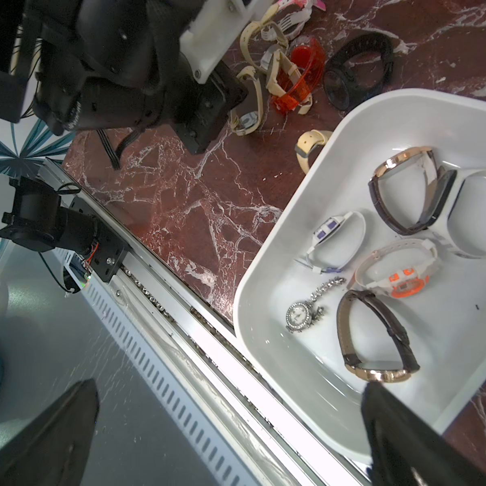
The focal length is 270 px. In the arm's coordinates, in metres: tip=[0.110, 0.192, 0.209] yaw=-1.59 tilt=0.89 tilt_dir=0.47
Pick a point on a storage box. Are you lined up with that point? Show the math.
Storage box: at (474, 109)
Where the gripper would land, going straight down: (329, 353)
Gap right in the image ≈ 0.123 m
Gap up in the image ≈ 0.158 m
Image right, in the arm's axes = (cos(yaw), sin(yaw)) = (cos(-1.59), sin(-1.59)) = (-0.019, -1.000)
Image up, in the arm's axes = (-sin(yaw), cos(yaw)) = (1.000, -0.019)
Move = gap right × image right + gap up × image up = 0.123 × (-0.019, -1.000) + 0.158 × (1.000, -0.019) = (0.156, -0.126) m
Target = tip + move = (0.110, 0.192) + (0.156, -0.126) = (0.266, 0.066) m
Length of the move = √(0.156² + (-0.126)²) = 0.201 m
Lined up (within 0.02 m)? 0.201 ≥ 0.02, so no
